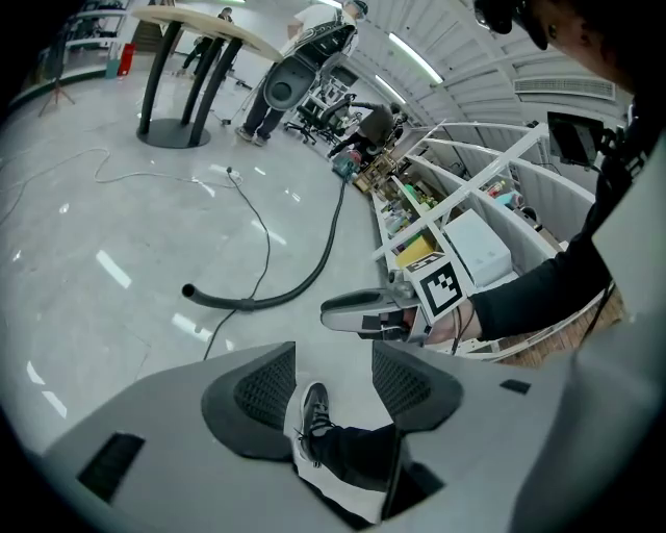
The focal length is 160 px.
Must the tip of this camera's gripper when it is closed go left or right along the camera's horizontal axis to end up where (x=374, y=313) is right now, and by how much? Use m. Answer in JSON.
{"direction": "right", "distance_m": 0.041}

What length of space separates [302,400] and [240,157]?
155.3cm

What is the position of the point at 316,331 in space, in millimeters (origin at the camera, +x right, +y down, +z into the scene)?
(-82, 308, 704)

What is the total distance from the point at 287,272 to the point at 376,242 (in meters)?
1.304

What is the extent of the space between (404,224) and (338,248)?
3.142 feet

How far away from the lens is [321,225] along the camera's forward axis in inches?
47.17

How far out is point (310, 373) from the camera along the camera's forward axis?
0.573m

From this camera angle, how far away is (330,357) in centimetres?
67.2

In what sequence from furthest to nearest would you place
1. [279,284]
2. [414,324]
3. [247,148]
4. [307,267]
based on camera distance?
1. [247,148]
2. [307,267]
3. [279,284]
4. [414,324]

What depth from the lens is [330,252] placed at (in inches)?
43.09

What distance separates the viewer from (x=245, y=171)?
0.929 meters

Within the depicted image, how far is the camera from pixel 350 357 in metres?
0.741

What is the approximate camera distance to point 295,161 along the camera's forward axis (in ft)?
5.135

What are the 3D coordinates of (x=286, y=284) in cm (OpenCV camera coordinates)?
(-22.6, 9.0, 72.6)

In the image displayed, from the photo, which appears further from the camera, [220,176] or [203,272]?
[220,176]

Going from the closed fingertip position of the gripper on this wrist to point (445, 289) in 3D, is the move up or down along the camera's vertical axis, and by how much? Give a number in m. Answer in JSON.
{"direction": "up", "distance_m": 0.024}

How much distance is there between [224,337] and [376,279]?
115.8 centimetres

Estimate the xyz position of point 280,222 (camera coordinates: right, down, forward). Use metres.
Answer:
(-0.328, -0.264, 0.912)

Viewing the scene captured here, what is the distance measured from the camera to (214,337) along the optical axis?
425 mm

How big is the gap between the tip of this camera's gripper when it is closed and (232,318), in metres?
0.558

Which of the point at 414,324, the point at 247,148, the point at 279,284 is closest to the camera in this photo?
the point at 414,324

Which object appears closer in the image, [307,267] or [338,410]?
[338,410]

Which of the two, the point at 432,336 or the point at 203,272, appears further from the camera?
the point at 203,272

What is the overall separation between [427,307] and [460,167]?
1.963 meters

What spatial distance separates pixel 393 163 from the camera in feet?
7.845

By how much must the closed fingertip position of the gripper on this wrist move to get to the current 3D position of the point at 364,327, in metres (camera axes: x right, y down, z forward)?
(0.030, 0.025, 0.081)

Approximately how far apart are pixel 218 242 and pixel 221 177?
494mm
